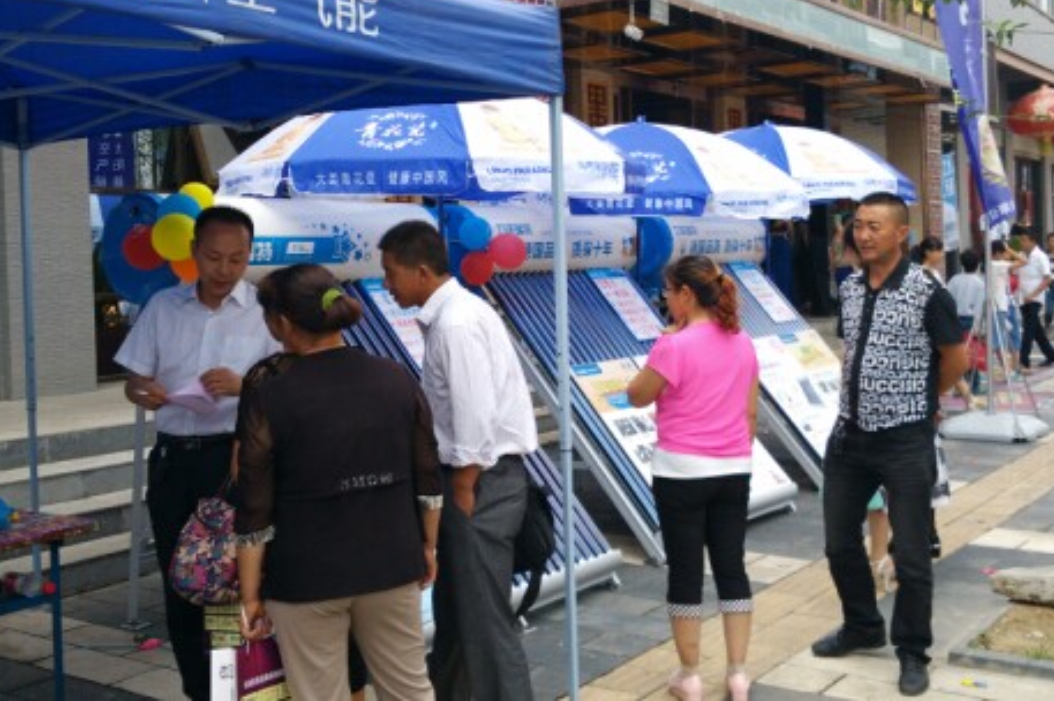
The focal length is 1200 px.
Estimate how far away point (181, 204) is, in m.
4.824
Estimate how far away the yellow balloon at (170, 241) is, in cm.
472.7
